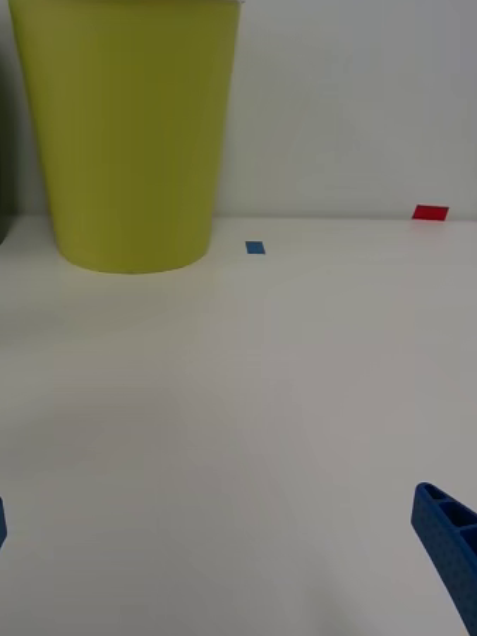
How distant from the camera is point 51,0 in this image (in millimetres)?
402

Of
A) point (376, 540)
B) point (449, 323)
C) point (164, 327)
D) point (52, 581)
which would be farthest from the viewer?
point (449, 323)

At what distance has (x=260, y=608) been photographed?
0.753 feet

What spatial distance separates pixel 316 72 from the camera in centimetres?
62.0

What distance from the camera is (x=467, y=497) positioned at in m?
0.298

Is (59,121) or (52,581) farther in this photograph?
(59,121)

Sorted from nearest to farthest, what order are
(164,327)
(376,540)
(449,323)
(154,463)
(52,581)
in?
1. (52,581)
2. (376,540)
3. (154,463)
4. (164,327)
5. (449,323)

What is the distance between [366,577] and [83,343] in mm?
256

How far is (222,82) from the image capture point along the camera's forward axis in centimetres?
48.3

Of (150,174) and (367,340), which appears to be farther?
(150,174)

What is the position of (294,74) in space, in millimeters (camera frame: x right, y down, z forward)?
(60, -266, 618)

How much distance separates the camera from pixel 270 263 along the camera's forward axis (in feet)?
1.864

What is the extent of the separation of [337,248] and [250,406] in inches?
12.28

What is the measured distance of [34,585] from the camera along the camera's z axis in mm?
229

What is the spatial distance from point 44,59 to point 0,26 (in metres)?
0.170

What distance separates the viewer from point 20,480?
281mm

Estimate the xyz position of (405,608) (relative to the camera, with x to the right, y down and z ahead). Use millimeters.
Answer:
(72, 126, 236)

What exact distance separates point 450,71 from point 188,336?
451 millimetres

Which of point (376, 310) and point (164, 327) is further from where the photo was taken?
point (376, 310)

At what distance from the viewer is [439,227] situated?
706 millimetres

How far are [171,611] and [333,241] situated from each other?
1.575ft

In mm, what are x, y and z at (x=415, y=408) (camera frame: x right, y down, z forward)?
(116, 60, 366)

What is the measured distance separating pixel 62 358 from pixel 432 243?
451 millimetres
